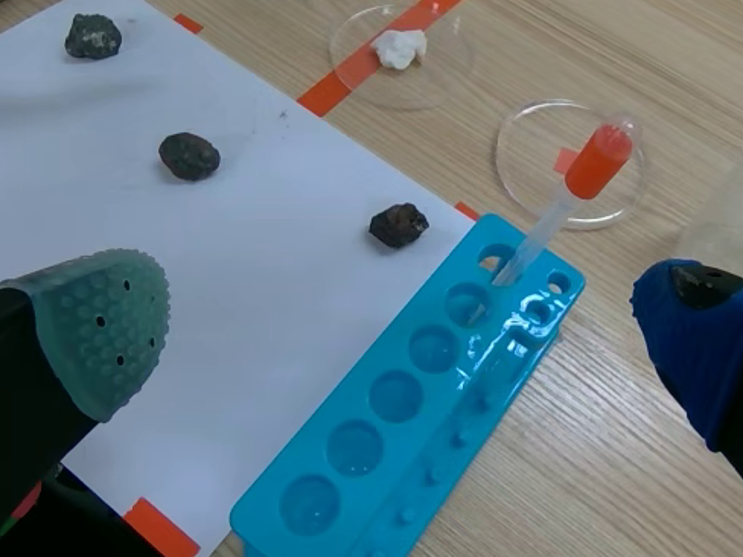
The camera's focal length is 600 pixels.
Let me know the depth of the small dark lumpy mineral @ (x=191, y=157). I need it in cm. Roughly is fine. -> Estimated at 30 centimeters.
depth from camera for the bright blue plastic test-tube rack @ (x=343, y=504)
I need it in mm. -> 187 millimeters, roughly.
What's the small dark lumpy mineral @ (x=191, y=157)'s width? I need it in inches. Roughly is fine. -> roughly 1 inch
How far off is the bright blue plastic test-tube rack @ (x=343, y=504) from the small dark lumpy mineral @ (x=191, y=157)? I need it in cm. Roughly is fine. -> About 20 centimeters.
